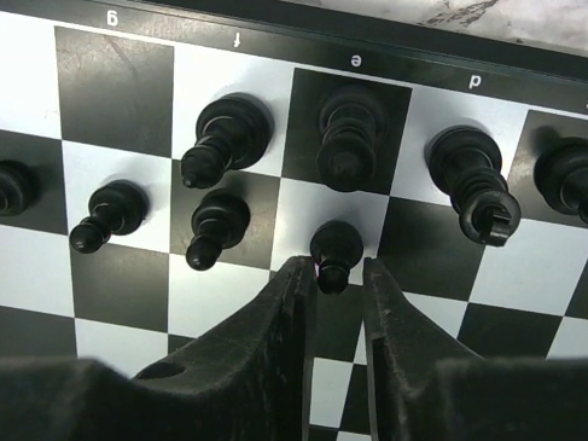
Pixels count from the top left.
To reach the black pawn at (3,183), the hand has to go left.
To be level with the board at (64,59), the gripper must still advance thirty-seven millimetres.
The lateral move that lines the hand up with the board at (64,59) is seventy-two millimetres left.
